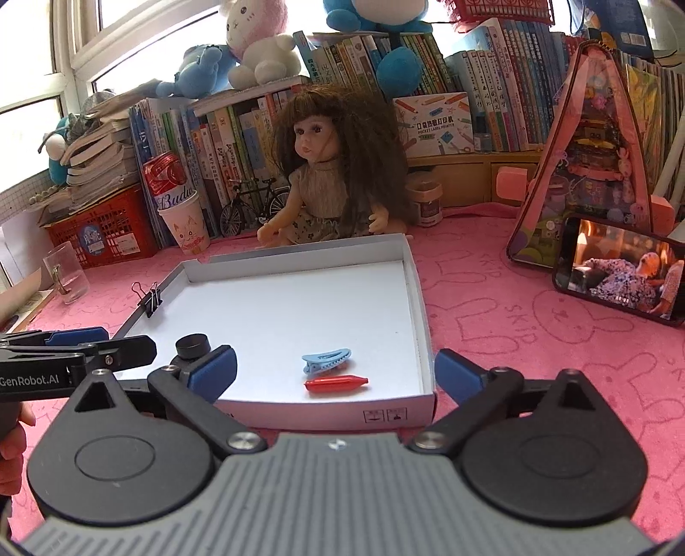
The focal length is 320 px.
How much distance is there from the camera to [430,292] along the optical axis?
314 millimetres

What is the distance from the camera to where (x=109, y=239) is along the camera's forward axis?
567 millimetres

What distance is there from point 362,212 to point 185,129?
0.37 meters

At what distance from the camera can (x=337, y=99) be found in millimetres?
346

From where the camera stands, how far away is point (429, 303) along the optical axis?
0.30m

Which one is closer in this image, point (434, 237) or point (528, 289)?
point (528, 289)

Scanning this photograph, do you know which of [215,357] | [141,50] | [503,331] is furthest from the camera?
[141,50]

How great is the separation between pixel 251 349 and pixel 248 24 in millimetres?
564

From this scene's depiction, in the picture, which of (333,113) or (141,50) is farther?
(141,50)

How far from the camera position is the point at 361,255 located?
0.38 m

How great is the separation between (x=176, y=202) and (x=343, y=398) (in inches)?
16.58

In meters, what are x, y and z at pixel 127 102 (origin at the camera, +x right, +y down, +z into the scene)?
(-0.414, -0.334, 0.460)

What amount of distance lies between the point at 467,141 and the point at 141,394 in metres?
0.50

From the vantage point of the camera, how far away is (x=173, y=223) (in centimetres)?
48.2

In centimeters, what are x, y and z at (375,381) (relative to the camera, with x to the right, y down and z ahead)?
(2.8, 8.2, 22.9)

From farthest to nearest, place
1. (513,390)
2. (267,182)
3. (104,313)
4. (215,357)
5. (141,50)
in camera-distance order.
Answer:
1. (141,50)
2. (267,182)
3. (104,313)
4. (215,357)
5. (513,390)

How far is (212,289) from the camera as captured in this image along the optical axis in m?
0.39

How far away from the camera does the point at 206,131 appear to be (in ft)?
1.62

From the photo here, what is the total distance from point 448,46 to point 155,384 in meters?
0.64

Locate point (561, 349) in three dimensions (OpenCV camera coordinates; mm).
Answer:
(183, 63, 210)

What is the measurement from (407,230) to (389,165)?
10.7cm

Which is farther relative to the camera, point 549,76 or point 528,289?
point 549,76

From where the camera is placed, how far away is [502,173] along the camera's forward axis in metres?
0.33
